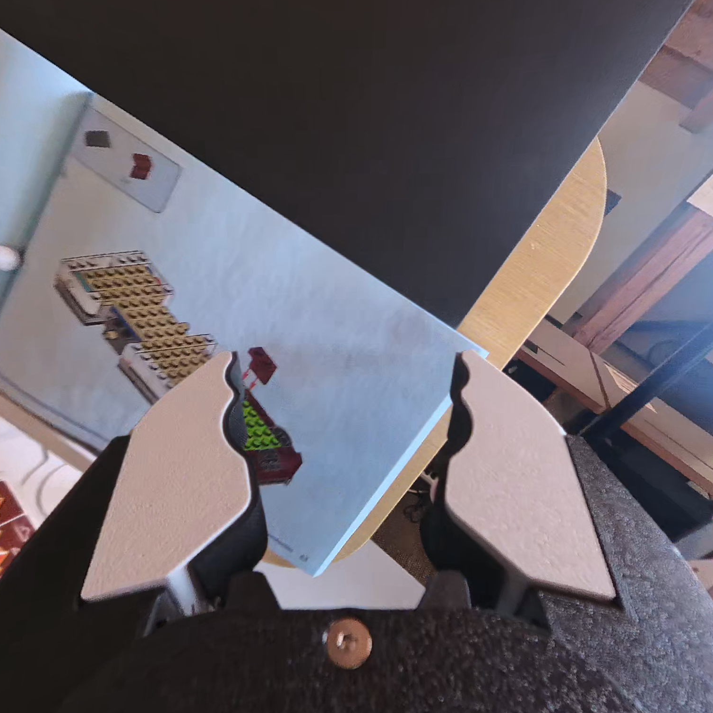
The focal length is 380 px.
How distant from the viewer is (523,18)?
0.14 metres

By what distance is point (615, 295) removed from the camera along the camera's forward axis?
2.12 metres

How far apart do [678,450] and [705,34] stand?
3.75 metres

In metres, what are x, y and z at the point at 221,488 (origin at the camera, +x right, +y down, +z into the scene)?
(-0.027, 0.027, 0.074)

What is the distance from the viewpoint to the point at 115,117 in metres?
0.14

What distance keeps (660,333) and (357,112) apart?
115.32 inches

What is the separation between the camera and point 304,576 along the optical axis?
334mm

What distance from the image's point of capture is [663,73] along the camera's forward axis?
3.41 meters

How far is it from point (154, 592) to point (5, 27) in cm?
22.4

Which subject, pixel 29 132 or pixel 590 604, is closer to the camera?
pixel 590 604

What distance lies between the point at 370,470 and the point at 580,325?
8.068ft

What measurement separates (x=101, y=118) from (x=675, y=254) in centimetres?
245.9

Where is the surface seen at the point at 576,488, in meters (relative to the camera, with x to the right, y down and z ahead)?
(0.043, 0.027, 0.075)

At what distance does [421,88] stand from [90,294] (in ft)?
0.49

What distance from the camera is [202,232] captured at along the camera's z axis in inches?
5.88

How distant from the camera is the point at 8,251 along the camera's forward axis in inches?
6.13

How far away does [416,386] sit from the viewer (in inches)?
6.11

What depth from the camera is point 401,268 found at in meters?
0.15

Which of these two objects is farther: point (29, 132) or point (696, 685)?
point (29, 132)

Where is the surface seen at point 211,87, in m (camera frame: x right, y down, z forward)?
(-0.055, -0.101, 0.150)
